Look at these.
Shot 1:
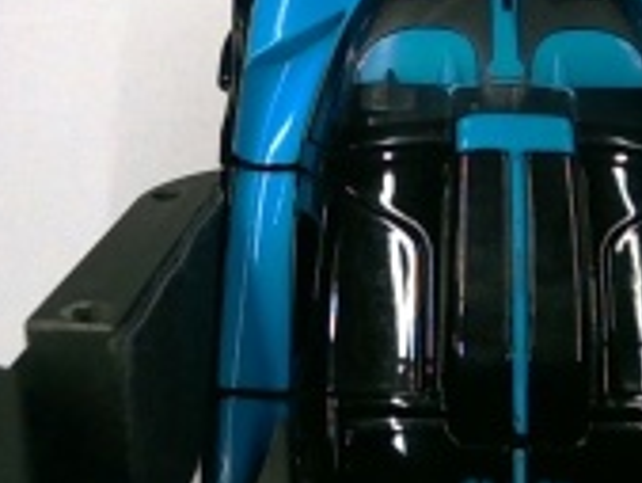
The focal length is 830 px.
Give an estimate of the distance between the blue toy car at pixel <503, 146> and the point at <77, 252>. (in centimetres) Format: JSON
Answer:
{"answer_cm": 11.5}
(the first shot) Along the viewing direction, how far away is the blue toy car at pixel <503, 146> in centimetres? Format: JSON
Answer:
{"answer_cm": 7.9}
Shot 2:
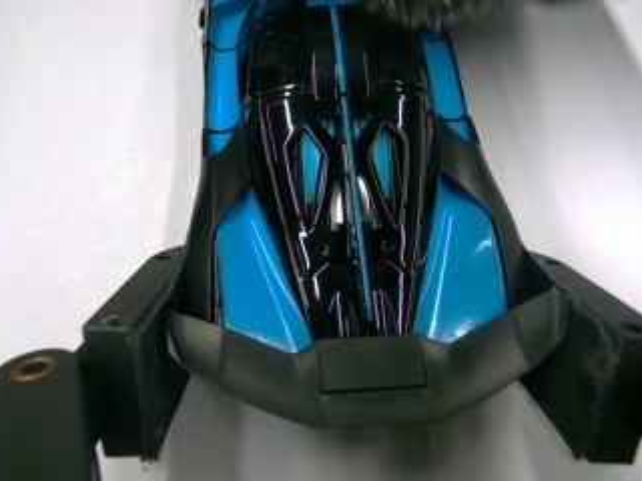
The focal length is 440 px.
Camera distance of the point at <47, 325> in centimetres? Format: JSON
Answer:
{"answer_cm": 10.2}
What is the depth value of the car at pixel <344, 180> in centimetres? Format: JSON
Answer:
{"answer_cm": 8.0}
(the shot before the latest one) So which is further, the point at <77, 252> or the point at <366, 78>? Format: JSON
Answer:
{"answer": "point at <77, 252>"}
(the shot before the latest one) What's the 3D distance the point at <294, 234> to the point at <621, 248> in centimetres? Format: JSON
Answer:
{"answer_cm": 3.2}
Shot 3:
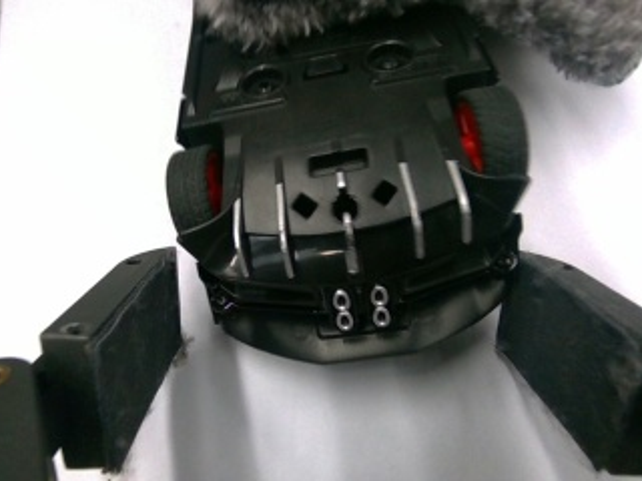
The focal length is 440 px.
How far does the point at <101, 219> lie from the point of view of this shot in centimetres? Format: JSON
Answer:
{"answer_cm": 12.4}
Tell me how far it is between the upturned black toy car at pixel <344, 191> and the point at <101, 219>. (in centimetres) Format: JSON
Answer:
{"answer_cm": 8.5}
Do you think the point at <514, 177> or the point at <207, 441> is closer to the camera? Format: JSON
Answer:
{"answer": "point at <514, 177>"}
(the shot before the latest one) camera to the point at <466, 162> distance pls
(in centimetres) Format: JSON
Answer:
{"answer_cm": 8.6}
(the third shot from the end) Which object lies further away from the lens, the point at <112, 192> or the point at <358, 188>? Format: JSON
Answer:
{"answer": "point at <112, 192>"}
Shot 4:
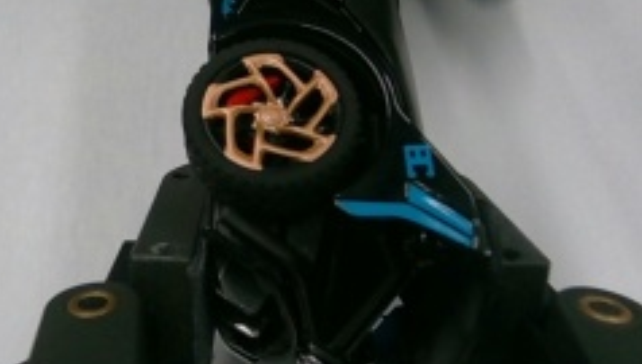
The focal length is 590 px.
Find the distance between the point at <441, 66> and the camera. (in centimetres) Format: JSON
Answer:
{"answer_cm": 16.1}
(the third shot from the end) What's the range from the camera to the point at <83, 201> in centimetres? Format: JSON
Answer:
{"answer_cm": 11.5}
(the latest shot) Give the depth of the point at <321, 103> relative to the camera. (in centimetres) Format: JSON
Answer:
{"answer_cm": 7.0}
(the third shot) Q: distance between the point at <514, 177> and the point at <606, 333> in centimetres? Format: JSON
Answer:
{"answer_cm": 2.7}
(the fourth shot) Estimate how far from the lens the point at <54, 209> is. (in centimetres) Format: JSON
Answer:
{"answer_cm": 12.9}
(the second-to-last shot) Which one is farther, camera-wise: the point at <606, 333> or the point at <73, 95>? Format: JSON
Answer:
{"answer": "point at <73, 95>"}
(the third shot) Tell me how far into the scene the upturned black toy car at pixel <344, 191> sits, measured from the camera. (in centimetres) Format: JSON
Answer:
{"answer_cm": 7.2}
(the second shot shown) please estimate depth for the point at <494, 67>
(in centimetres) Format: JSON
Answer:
{"answer_cm": 14.1}
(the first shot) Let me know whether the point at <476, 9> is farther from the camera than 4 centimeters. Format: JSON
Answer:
{"answer": true}
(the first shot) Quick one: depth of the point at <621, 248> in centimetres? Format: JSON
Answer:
{"answer_cm": 7.8}
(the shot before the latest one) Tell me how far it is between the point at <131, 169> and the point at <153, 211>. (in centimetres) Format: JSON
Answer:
{"answer_cm": 1.8}
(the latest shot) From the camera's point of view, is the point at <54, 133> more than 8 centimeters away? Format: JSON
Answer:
{"answer": true}
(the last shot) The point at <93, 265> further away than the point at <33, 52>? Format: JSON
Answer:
{"answer": false}
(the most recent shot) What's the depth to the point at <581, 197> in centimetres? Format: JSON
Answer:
{"answer_cm": 14.8}
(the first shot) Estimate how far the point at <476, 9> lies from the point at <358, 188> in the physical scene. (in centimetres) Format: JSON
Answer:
{"answer_cm": 2.3}
